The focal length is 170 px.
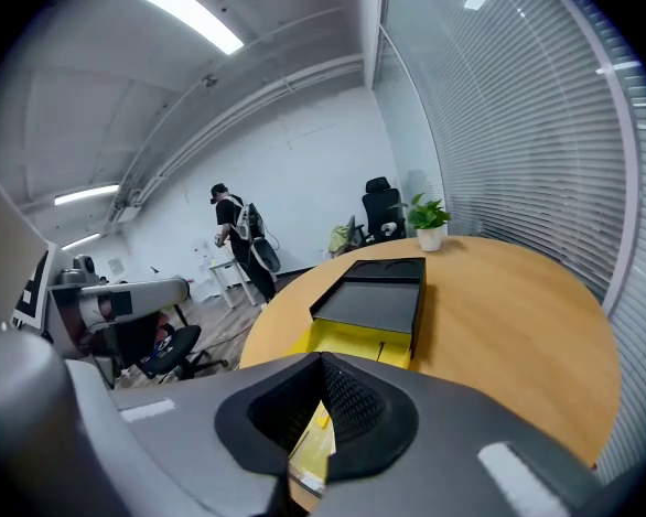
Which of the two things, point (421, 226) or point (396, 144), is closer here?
point (421, 226)

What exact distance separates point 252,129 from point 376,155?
2034 millimetres

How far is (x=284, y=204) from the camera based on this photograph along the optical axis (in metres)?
2.613

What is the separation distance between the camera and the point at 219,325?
1.952m

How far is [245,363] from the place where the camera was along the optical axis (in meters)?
0.324

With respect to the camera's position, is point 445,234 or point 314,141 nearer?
point 445,234

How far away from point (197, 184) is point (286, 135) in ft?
6.615

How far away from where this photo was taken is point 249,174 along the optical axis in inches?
99.61

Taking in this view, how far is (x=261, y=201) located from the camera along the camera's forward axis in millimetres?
2659

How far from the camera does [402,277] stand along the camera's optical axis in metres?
0.342

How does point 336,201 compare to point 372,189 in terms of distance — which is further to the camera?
point 336,201

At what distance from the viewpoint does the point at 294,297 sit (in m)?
0.575

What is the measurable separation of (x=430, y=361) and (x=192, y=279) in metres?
4.747

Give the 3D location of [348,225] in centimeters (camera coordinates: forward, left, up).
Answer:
(228.5, -36.1, 46.3)

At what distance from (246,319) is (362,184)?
7.996ft

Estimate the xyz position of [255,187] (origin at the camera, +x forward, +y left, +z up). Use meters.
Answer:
(2.595, 1.143, 1.204)

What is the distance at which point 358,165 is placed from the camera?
7.193 ft

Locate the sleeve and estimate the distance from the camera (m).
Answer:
(372, 303), 0.311 m
